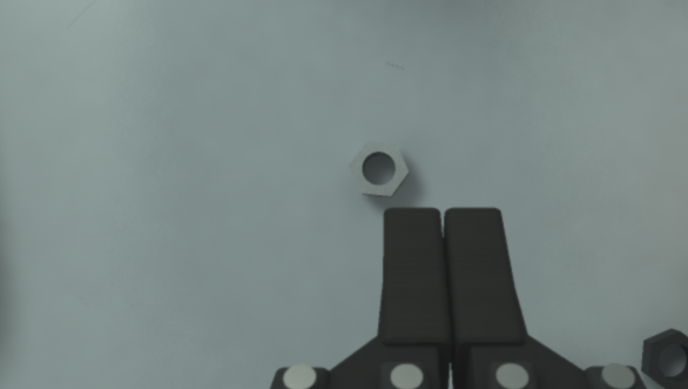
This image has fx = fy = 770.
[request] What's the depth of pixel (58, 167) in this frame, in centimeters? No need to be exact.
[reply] 20 cm
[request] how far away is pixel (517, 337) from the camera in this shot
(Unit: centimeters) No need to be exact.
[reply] 12 cm
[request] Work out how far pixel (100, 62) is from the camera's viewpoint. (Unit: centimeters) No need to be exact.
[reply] 20 cm
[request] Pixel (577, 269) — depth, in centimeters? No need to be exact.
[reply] 19 cm
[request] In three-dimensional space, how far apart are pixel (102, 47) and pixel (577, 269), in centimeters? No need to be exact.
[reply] 13 cm
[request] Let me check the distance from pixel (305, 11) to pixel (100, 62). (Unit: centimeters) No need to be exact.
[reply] 6 cm
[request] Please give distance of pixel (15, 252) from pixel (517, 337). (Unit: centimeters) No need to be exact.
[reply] 14 cm
